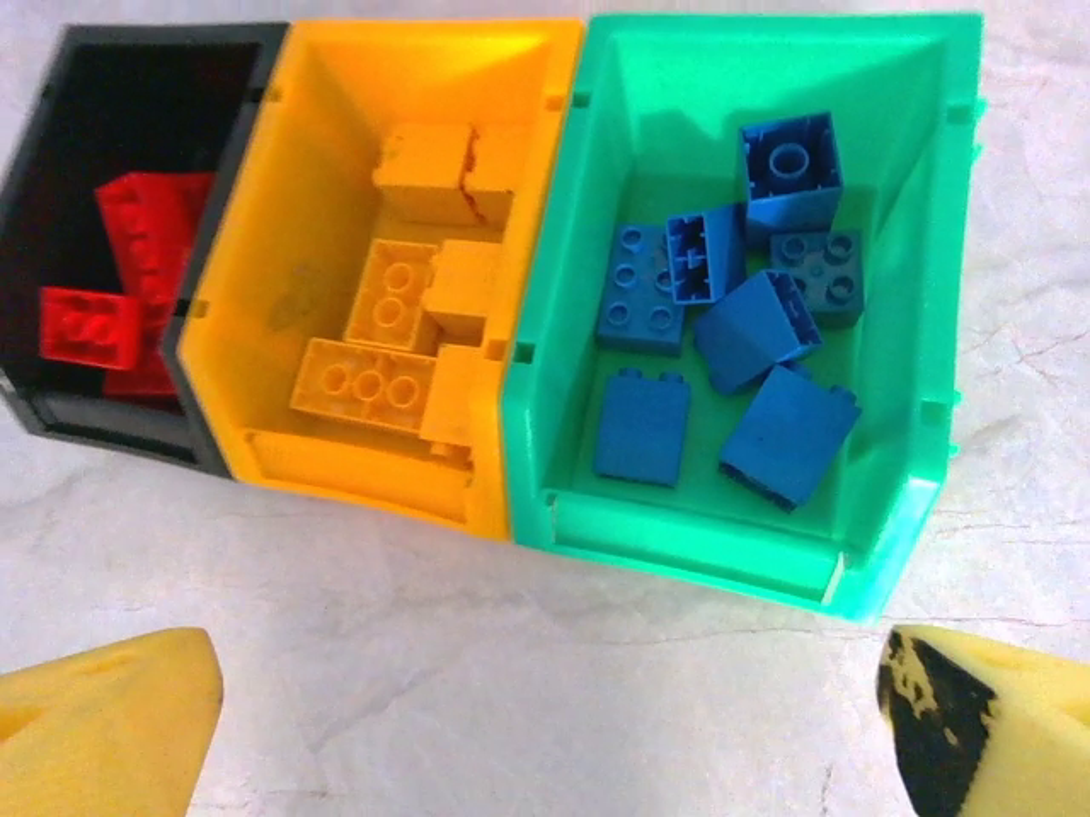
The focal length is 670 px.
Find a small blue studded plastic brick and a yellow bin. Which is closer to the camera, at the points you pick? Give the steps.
Small blue studded plastic brick: pixel (796, 424), depth ≈ 22.2 cm
Yellow bin: pixel (349, 331), depth ≈ 28.2 cm
Comparison: 22.2 < 28.2
Closer: small blue studded plastic brick
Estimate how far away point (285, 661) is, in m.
0.283
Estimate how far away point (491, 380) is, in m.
0.204
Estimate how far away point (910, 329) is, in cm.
18.7
